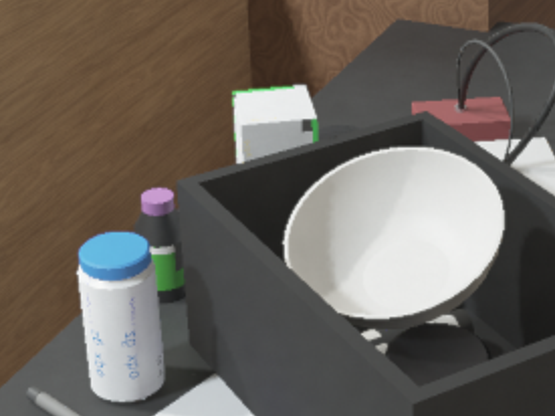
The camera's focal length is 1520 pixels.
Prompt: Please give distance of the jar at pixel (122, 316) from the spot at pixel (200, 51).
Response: roughly 2.8 ft

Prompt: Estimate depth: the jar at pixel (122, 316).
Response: roughly 4.2 ft

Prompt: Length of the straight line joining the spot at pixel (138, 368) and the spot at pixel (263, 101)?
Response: roughly 0.9 ft

